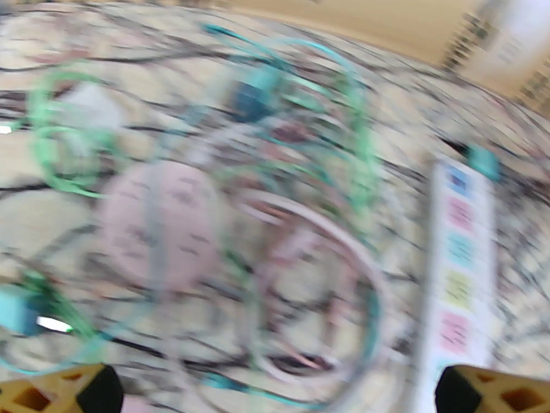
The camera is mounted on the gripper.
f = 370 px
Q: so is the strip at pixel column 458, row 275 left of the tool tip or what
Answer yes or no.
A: No
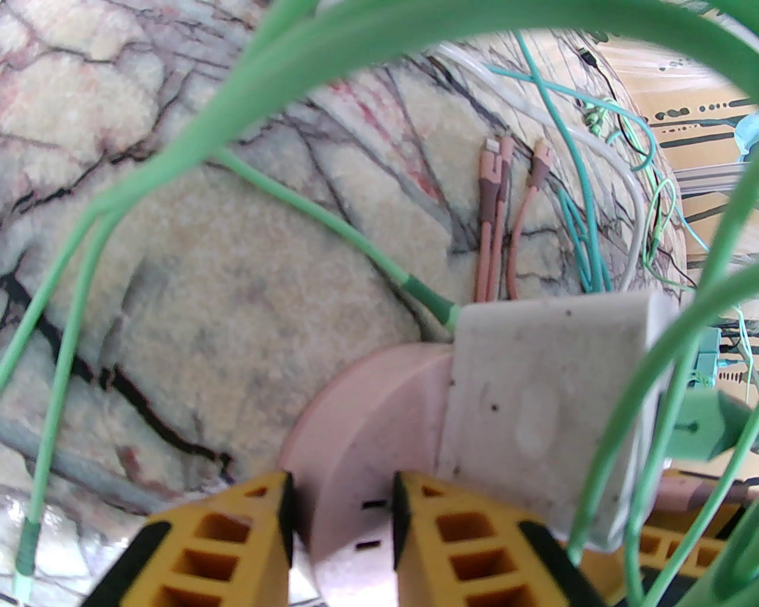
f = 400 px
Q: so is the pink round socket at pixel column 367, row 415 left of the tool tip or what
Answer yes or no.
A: No
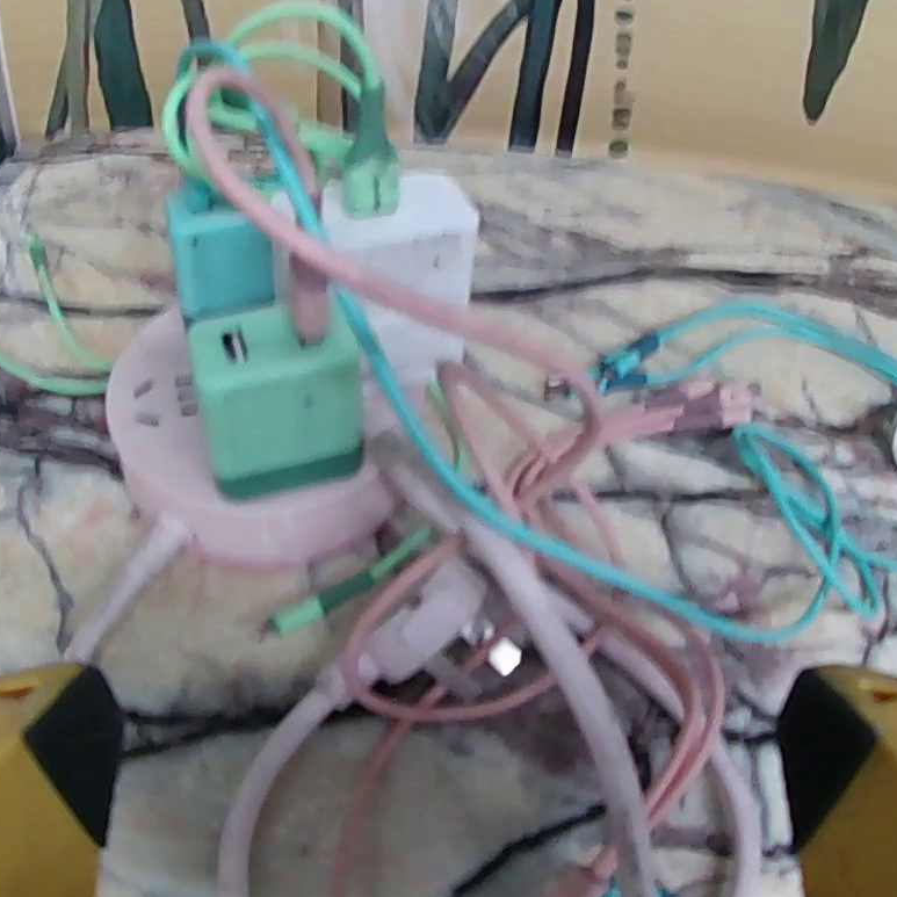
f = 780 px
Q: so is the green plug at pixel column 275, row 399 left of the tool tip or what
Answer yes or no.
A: Yes
